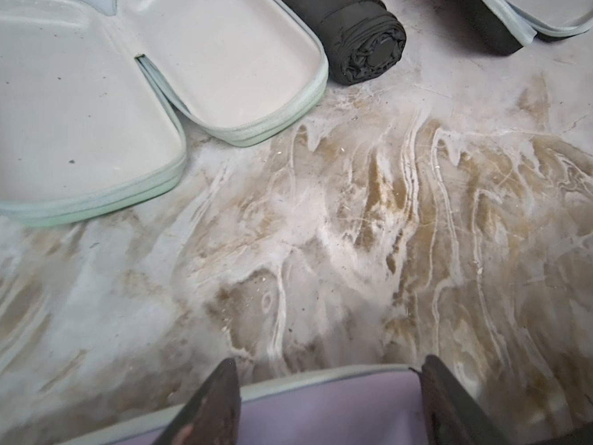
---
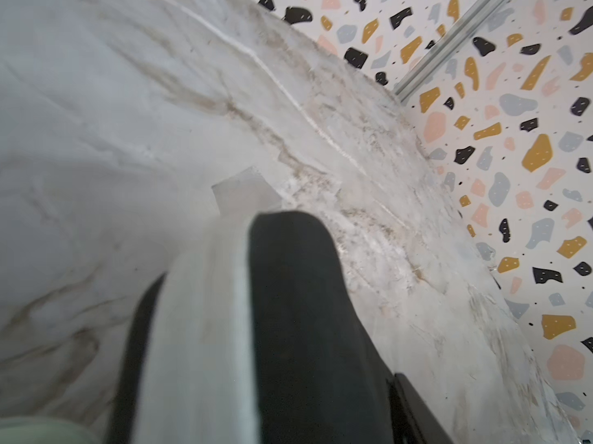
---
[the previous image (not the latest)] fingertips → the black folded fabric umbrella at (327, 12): 19.5 cm
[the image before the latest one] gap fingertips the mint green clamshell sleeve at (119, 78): 20.5 cm
